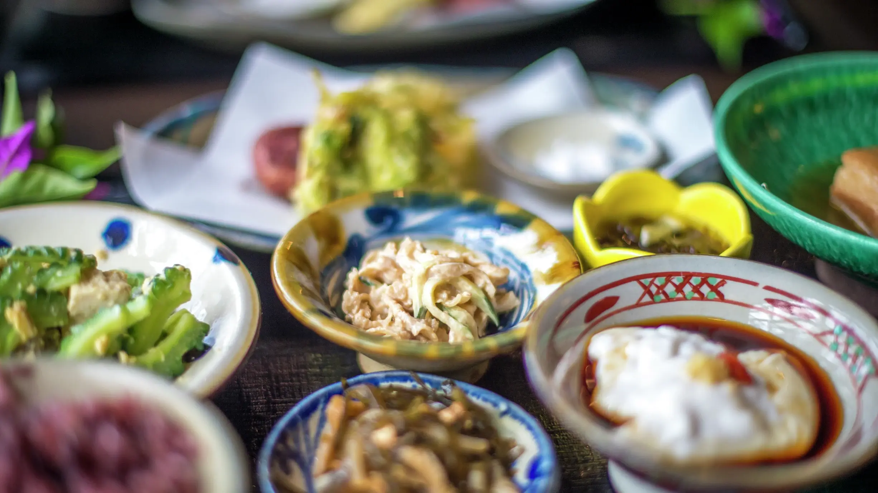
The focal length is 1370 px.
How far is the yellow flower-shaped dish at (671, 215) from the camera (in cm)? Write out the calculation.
Edge pixels: (573, 222), (747, 211)
Actual size ~ 8.5 cm
Size in the image = sqrt((747 - 573)**2 + (222 - 211)**2) = 174 px
Distance = focal length * actual size / size in the image = 1370 * 8.5 / 174 = 66.9 cm
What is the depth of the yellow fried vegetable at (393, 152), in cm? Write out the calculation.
Edge pixels: (299, 144), (474, 143)
Actual size ~ 9.4 cm
Size in the image = sqrt((474 - 299)**2 + (144 - 143)**2) = 175 px
Distance = focal length * actual size / size in the image = 1370 * 9.4 / 175 = 73.6 cm
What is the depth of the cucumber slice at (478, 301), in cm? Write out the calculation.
Edge pixels: (456, 278), (499, 324)
Actual size ~ 2.8 cm
Size in the image = sqrt((499 - 456)**2 + (324 - 278)**2) = 63 px
Distance = focal length * actual size / size in the image = 1370 * 2.8 / 63 = 60.9 cm
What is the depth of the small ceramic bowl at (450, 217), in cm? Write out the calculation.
Edge pixels: (294, 226), (580, 273)
Actual size ~ 13.4 cm
Size in the image = sqrt((580 - 294)**2 + (273 - 226)**2) = 290 px
Distance = focal length * actual size / size in the image = 1370 * 13.4 / 290 = 63.3 cm
